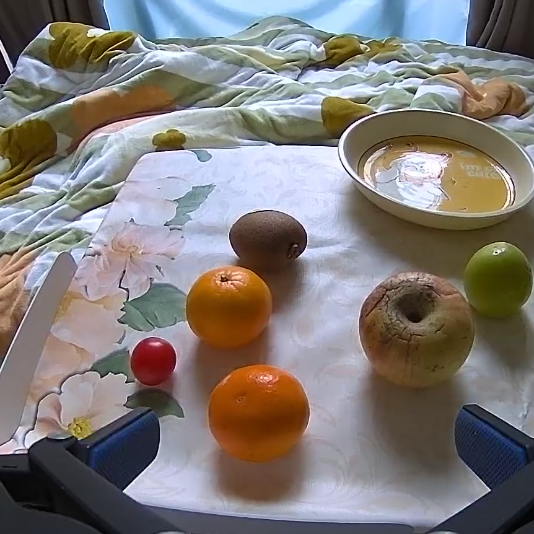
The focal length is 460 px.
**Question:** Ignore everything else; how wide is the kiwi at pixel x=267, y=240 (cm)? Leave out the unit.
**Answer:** 5.2

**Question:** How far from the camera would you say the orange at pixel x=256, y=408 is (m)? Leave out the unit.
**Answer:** 0.243

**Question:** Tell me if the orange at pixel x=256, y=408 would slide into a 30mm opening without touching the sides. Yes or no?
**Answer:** no

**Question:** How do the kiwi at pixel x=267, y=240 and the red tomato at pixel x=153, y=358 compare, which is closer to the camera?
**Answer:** red tomato

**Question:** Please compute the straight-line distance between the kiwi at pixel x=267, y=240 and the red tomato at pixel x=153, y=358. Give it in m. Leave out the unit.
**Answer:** 0.120

